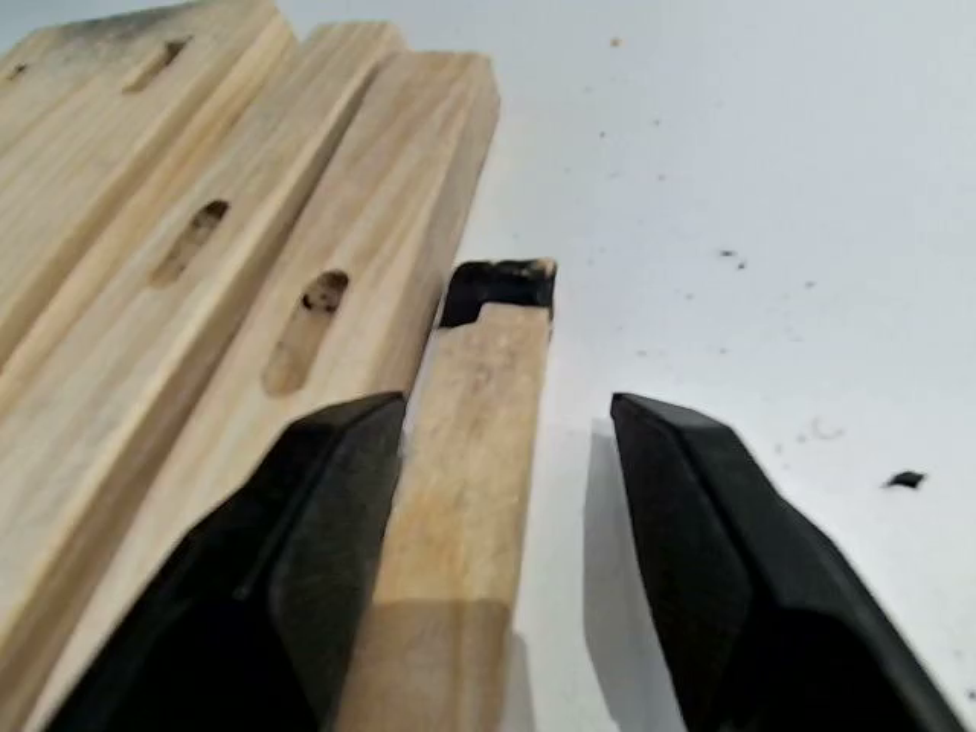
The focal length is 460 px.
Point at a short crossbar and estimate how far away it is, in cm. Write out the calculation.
Location: (473, 458)
Edges: (398, 484), (526, 514)
Apparent size = sqrt((526 - 398)^2 + (514 - 484)^2) = 131 px
Actual size ≈ 2.6 cm
Distance = focal length * actual size / apparent size = 460 * 2.6 / 131 = 9.1 cm
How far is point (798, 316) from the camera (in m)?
0.111
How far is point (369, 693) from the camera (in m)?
0.075
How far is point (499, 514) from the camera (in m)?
0.087
